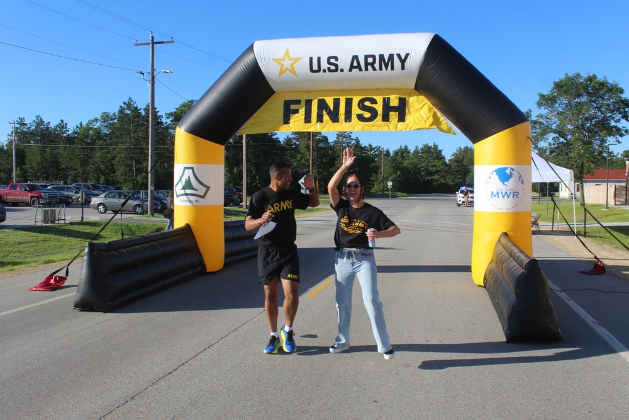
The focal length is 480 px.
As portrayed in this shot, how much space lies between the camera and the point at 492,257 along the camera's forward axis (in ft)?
25.9

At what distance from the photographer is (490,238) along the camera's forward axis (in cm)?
807

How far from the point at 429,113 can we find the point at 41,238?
14040 millimetres

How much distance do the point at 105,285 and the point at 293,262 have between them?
10.5 feet

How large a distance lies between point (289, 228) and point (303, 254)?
7.48 metres

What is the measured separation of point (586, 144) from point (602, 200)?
12.9 meters

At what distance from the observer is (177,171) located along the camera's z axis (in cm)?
934

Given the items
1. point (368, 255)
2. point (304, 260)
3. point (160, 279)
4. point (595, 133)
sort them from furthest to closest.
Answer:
1. point (595, 133)
2. point (304, 260)
3. point (160, 279)
4. point (368, 255)

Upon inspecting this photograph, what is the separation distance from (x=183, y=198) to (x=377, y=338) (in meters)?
5.84

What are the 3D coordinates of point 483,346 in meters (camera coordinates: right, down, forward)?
(1.82, 1.47, 5.14)

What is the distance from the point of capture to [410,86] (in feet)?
28.5

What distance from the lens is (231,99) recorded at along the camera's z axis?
881cm

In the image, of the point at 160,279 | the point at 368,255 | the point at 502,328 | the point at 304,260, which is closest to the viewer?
the point at 368,255

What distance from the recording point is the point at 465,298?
293 inches

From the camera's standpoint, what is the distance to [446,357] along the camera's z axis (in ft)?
15.8

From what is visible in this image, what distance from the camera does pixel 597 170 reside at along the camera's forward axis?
72.8 metres

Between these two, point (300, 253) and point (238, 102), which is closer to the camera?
point (238, 102)

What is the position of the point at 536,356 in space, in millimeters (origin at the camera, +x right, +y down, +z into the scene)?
(2252, 1488, 4840)

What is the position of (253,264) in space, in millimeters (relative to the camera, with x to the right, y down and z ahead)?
(-1347, 1201, 10578)

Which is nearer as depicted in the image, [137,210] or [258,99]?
[258,99]

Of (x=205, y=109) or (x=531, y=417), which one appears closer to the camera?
(x=531, y=417)

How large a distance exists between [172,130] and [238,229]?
194ft

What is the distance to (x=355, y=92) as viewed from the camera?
360 inches
